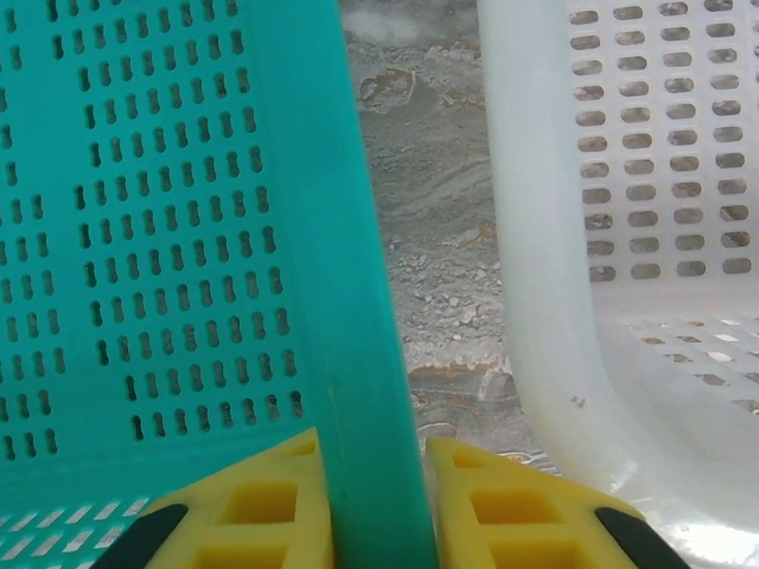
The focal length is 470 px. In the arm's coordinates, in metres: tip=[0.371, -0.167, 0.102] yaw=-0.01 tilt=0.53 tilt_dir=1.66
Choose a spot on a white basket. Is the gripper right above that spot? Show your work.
White basket: pixel (683, 109)
Where the gripper would land: (391, 460)
Gap right in the image ≈ 0.102 m
Gap up in the image ≈ 0.103 m
Image right, in the arm's axes = (cos(yaw), sin(yaw)) = (cos(-0.01), sin(-0.01)) = (1.000, -0.010)
Image up, in the arm's axes = (-sin(yaw), cos(yaw)) = (0.010, 1.000)
Move = gap right * image right + gap up * image up = 0.102 * (1.000, -0.010) + 0.103 * (0.010, 1.000) = (0.103, 0.102) m
New position = tip + move = (0.371, -0.167) + (0.103, 0.102) = (0.474, -0.065) m
Distance to move = sqrt(0.103^2 + 0.102^2) = 0.145 m
Lined up (within 0.02 m)? 0.145 >= 0.02, so no
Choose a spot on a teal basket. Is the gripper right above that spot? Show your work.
Teal basket: pixel (196, 313)
Where the gripper would land: (391, 460)
Gap right in the image ≈ -0.070 m
Gap up in the image ≈ 0.030 m
Image right, in the arm's axes = (cos(yaw), sin(yaw)) = (cos(-0.01), sin(-0.01)) = (1.000, -0.010)
Image up, in the arm's axes = (-sin(yaw), cos(yaw)) = (0.010, 1.000)
Move = gap right * image right + gap up * image up = -0.070 * (1.000, -0.010) + 0.030 * (0.010, 1.000) = (-0.070, 0.031) m
New position = tip + move = (0.371, -0.167) + (-0.070, 0.031) = (0.301, -0.136) m
Distance to move = sqrt((-0.070)^2 + 0.031^2) = 0.077 m
Lined up (within 0.02 m)? 0.077 >= 0.02, so no
